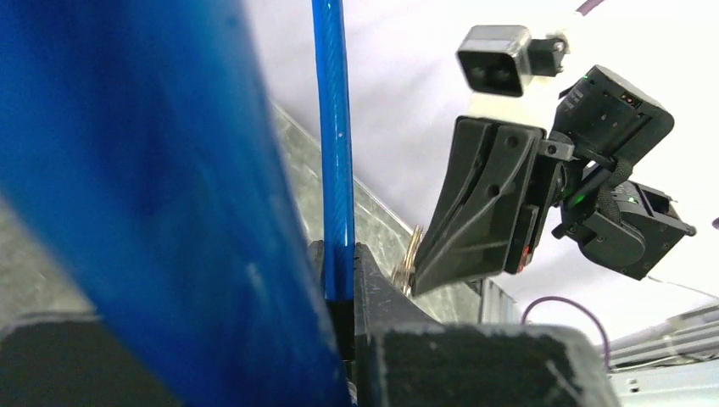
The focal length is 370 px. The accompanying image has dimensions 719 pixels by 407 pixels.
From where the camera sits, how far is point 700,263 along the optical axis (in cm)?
28.0

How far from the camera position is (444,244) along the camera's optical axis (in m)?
0.224

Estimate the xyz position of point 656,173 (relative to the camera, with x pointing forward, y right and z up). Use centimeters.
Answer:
(54.2, 44.6, 4.9)

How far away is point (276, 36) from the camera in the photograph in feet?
2.015

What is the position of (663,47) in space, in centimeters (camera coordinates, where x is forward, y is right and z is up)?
(46.3, 39.0, 20.2)

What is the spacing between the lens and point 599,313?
0.719 metres

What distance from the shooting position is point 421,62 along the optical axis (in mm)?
564

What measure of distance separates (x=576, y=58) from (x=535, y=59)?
1.14 inches

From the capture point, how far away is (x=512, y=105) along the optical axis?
245mm

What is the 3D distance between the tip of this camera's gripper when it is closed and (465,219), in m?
0.107

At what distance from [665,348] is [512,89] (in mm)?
730

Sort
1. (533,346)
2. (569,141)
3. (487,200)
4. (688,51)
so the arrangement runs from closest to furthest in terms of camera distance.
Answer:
1. (533,346)
2. (487,200)
3. (569,141)
4. (688,51)

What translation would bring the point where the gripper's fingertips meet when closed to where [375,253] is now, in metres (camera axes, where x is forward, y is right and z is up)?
(0.441, 0.033, -0.059)

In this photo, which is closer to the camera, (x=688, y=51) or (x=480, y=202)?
(x=480, y=202)

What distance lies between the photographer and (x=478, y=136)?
0.786 ft

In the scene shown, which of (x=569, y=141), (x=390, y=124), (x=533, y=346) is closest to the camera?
(x=533, y=346)

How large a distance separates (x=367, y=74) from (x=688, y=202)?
53.2 centimetres

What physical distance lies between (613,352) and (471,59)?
78.1 centimetres

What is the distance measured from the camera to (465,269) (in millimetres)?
238

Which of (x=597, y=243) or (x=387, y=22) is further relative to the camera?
(x=387, y=22)

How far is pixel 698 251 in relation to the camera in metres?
0.276

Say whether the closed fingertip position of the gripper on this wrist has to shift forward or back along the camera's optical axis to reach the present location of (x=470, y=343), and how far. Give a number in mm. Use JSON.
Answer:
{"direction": "back", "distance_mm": 116}

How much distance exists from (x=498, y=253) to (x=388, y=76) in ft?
1.387

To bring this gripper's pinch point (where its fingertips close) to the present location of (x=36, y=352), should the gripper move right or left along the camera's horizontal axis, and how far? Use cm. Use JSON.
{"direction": "left", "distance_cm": 2.2}

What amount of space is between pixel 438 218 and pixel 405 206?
48.3 centimetres

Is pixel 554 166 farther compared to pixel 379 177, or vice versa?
pixel 379 177

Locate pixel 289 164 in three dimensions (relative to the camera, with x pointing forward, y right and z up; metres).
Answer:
(0.580, -0.109, 0.066)
